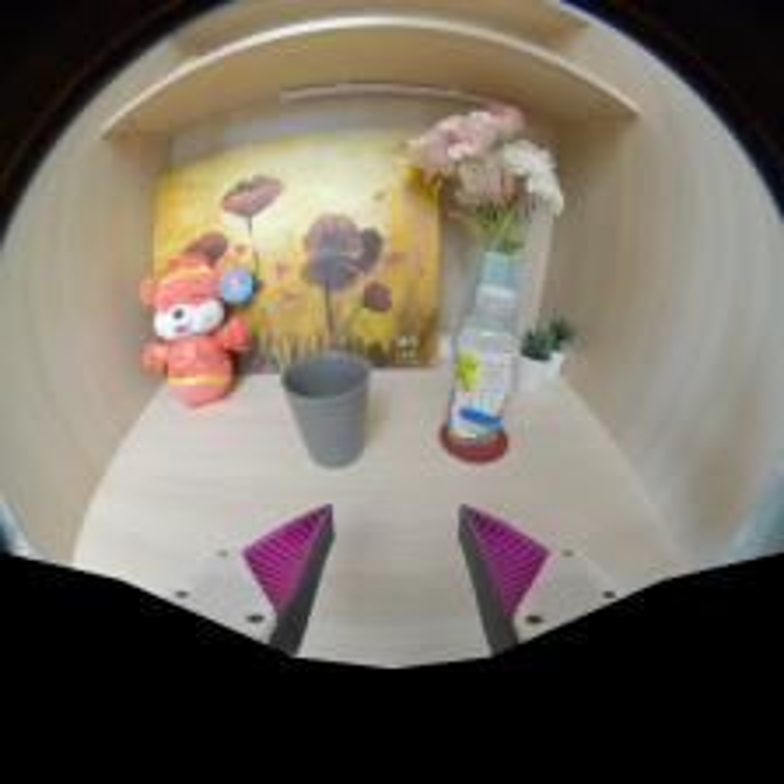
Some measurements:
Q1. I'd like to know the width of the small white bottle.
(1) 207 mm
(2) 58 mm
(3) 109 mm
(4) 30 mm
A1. 2

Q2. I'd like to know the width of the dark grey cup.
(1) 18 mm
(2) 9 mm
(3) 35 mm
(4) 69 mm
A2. 4

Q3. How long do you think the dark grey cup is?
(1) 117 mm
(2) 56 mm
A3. 1

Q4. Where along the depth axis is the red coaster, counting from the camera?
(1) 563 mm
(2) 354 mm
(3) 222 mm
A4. 2

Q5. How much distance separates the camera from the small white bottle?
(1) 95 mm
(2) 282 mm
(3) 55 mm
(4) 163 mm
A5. 2

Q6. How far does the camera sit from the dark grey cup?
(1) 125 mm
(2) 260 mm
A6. 2

